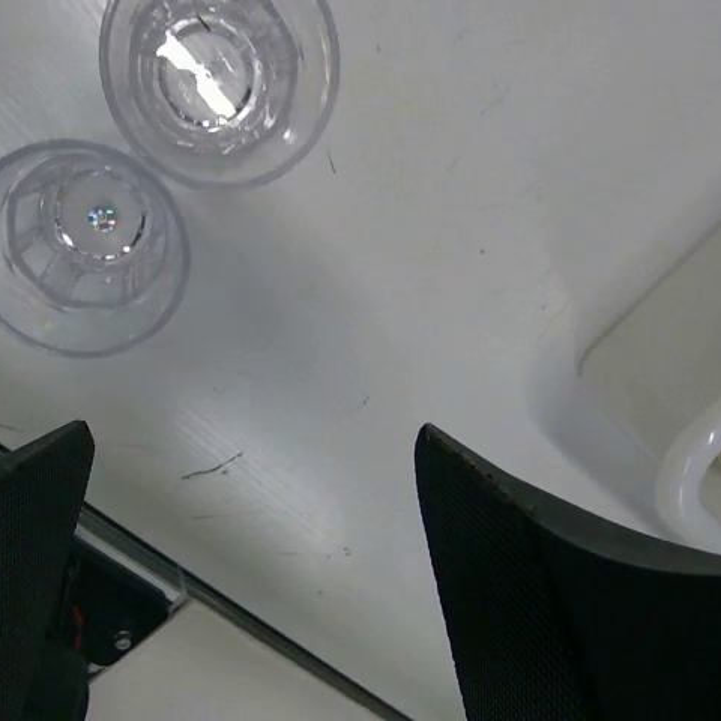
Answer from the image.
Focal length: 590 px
- Viewing the camera frame correctly, on which side of the gripper is the metal rail located at column 138, row 541, right or left?
- left
- If I nudge the cups located at column 75, row 245 horizontally to increase its separation from the gripper, does it move right or left?
- left
- Turned upside down, would this picture show the cups located at column 75, row 245 on the gripper's right?
- yes
- After a vertical flip (top swapped with bottom), which half of the image would the part of the bin located at column 694, row 451 be in, right or left?
- right
- To bring the bin located at column 694, row 451 to the middle of the view, should the viewport pan left or right?
- right
- Would the horizontal pixel coordinate of the centre be smaller than that of the metal rail located at column 138, row 541?
- no
